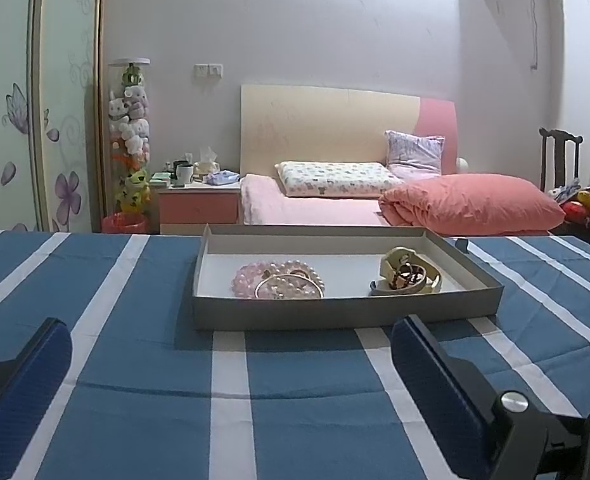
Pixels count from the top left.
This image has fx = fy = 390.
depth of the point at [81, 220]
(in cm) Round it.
That's 189 centimetres.
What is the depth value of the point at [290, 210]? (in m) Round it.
It's roughly 1.76 metres from the lens.
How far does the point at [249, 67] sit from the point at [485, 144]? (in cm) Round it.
It comes to 181 centimetres.
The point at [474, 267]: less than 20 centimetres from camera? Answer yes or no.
no
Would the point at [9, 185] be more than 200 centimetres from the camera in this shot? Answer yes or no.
no
